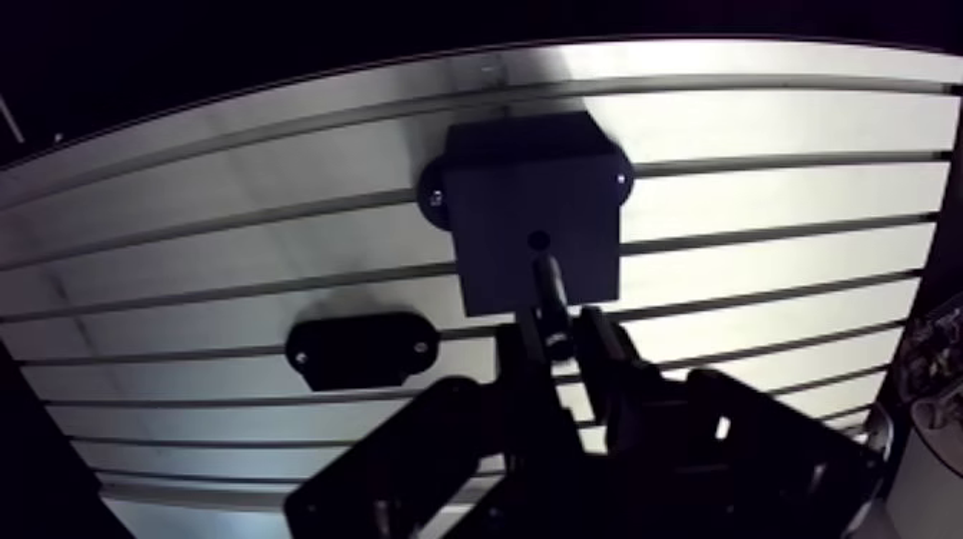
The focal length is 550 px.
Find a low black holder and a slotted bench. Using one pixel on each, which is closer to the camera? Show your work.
Low black holder: at (361, 350), depth: about 34.6 cm
Slotted bench: at (774, 187), depth: about 29.4 cm
Comparison: 29.4 < 34.6
Closer to the camera: slotted bench
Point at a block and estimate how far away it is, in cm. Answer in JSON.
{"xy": [530, 179], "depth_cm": 22.4}
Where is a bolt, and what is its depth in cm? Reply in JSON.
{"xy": [549, 291], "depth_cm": 18.8}
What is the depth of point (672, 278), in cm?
33.0
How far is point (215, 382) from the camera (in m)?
0.385
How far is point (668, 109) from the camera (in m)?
0.273
